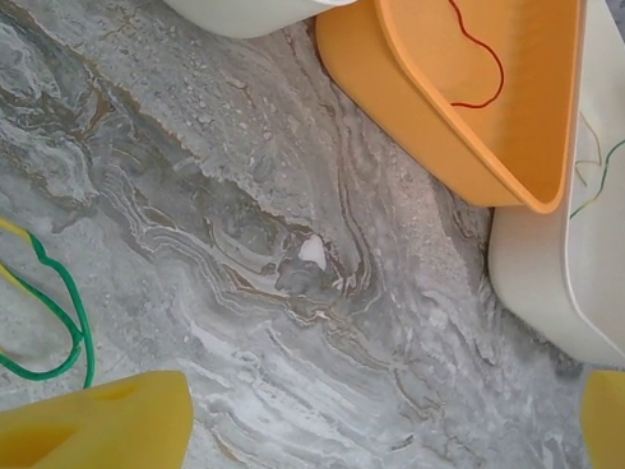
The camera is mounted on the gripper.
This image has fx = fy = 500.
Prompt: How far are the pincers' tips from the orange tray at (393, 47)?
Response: About 206 millimeters.

